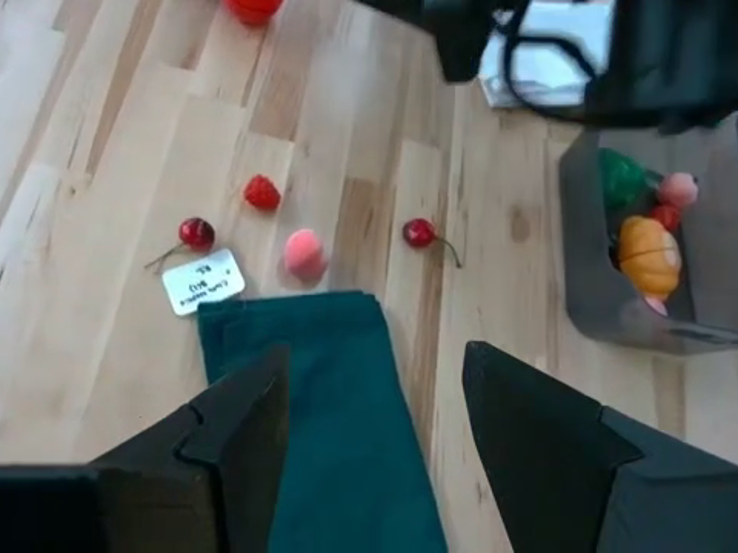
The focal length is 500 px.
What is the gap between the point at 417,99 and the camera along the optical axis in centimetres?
45.0

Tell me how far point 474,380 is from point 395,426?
0.243 meters

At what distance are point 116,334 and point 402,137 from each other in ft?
0.897

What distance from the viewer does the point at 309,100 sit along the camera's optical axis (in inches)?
16.48

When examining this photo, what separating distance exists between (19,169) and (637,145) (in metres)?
0.519

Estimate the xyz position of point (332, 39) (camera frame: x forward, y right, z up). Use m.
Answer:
(0.450, -0.033, 0.215)

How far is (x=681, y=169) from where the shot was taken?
480 millimetres

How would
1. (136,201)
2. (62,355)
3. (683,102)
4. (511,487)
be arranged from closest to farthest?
(511,487)
(683,102)
(62,355)
(136,201)

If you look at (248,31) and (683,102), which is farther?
(248,31)

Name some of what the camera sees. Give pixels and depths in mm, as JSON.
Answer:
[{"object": "strawberry", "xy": [263, 191], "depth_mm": 357}, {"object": "white tag", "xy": [203, 280], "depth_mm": 337}]

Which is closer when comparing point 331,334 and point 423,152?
point 331,334

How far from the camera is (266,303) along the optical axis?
33.7 cm

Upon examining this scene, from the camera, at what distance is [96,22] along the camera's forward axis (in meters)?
0.392

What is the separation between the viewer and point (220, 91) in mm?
399

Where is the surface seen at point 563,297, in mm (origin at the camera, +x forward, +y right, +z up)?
(414, 158, -17)

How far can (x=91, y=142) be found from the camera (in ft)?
1.162

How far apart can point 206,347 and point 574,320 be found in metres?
0.282

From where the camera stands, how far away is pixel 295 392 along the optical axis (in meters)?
0.320
